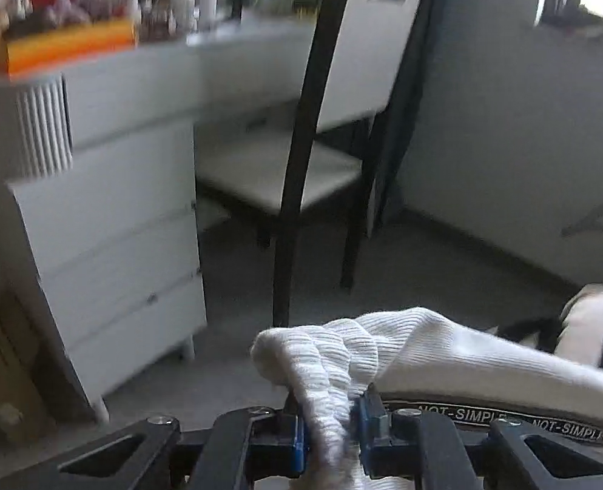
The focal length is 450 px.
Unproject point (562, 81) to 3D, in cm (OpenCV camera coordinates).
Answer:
(88.2, -58.7, 130.1)

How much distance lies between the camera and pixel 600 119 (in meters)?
1.252

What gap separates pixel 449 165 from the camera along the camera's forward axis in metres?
1.676

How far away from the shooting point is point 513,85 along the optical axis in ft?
4.652

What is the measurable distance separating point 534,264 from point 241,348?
1135mm

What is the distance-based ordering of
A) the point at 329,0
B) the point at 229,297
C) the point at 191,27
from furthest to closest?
the point at 229,297 > the point at 191,27 > the point at 329,0

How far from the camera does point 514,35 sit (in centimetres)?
135.4

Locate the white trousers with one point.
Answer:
(511, 369)

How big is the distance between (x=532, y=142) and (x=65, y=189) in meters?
1.450

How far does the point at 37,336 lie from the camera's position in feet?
3.350

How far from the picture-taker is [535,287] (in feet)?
5.141

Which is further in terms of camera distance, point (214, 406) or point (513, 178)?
point (513, 178)

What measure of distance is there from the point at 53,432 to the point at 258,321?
2.299ft

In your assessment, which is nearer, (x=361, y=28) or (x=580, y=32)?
(x=361, y=28)

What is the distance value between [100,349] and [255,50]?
78.0cm

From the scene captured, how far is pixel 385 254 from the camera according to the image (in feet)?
5.581

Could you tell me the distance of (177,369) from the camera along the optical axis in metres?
1.197

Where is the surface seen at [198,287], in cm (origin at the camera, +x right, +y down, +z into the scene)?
(-27.0, 10.7, 116.0)
